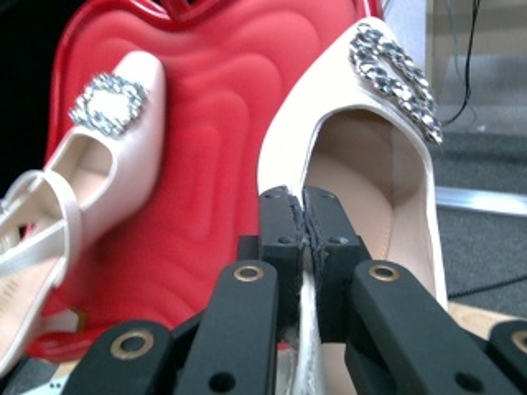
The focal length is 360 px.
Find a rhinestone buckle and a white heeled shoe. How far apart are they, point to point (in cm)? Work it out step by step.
Rhinestone buckle: pixel (106, 111), depth ≈ 23.5 cm
White heeled shoe: pixel (66, 201), depth ≈ 20.8 cm
Gap in the image plane ≈ 6.0 cm
Depth gap = 23.5 − 20.8 = 2.7 cm
Distance = √(gap in the image plane² + depth gap²) = √(6.0² + 2.7²) = 6.6 cm
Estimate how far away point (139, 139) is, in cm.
23.4
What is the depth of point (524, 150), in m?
1.352
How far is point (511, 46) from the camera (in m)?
1.263
